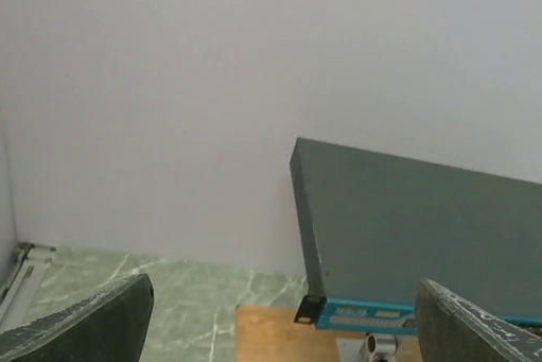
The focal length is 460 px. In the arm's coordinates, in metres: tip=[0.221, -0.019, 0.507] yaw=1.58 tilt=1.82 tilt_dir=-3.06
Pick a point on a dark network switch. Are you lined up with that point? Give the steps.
Dark network switch: at (467, 242)
Spot straight below the gripper: below the picture
Gap right in the picture ≈ 0.256 m
Gap up in the picture ≈ 0.328 m
Picture right, in the arm's axes = (cos(yaw), sin(yaw)) = (cos(1.58), sin(1.58)) = (-0.009, 1.000)
Picture up, in the arm's axes = (-sin(yaw), cos(yaw)) = (-1.000, -0.009)
Move = gap right · picture right + gap up · picture up = 0.256 · (-0.009, 1.000) + 0.328 · (-1.000, -0.009) = (-0.330, 0.253) m
Goal = tip + move = (0.221, -0.019) + (-0.330, 0.253) = (-0.109, 0.234) m
Distance to move = √((-0.330)² + 0.253²) = 0.416 m
Lined up (within 0.02 m)? 0.416 ≥ 0.02, so no
